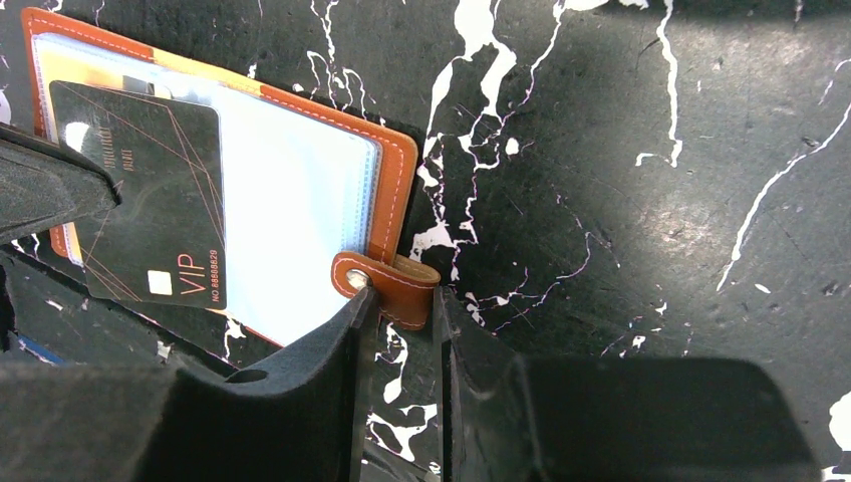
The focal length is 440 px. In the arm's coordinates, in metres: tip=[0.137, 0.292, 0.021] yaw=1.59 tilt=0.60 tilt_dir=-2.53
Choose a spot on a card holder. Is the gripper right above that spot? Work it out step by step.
Card holder: pixel (405, 280)
Spot straight below the gripper: (403, 296)
Offset right in the picture ≈ 0.002 m
Offset up in the picture ≈ 0.008 m
Picture right, in the arm's axes = (cos(yaw), sin(yaw)) = (cos(1.59), sin(1.59)) = (-0.019, 1.000)
Picture up, in the arm's axes = (-sin(yaw), cos(yaw)) = (-1.000, -0.019)
Move = offset right · picture right + offset up · picture up = 0.002 · (-0.019, 1.000) + 0.008 · (-1.000, -0.019) = (-0.008, 0.002) m
New position = tip + move = (0.137, 0.292) + (-0.008, 0.002) = (0.129, 0.294) m
Distance to move = √((-0.008)² + 0.002²) = 0.008 m
Lined up (within 0.02 m)? 0.008 < 0.02, so yes
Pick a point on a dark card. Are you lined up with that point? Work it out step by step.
Dark card: pixel (152, 243)
Spot straight below the gripper: (403, 296)
Offset right in the picture ≈ -0.105 m
Offset up in the picture ≈ 0.009 m
Picture right, in the arm's axes = (cos(yaw), sin(yaw)) = (cos(1.59), sin(1.59)) = (-0.019, 1.000)
Picture up, in the arm's axes = (-sin(yaw), cos(yaw)) = (-1.000, -0.019)
Move = offset right · picture right + offset up · picture up = -0.105 · (-0.019, 1.000) + 0.009 · (-1.000, -0.019) = (-0.007, -0.105) m
New position = tip + move = (0.137, 0.292) + (-0.007, -0.105) = (0.130, 0.187) m
Distance to move = √((-0.007)² + (-0.105)²) = 0.105 m
Lined up (within 0.02 m)? 0.105 ≥ 0.02, so no
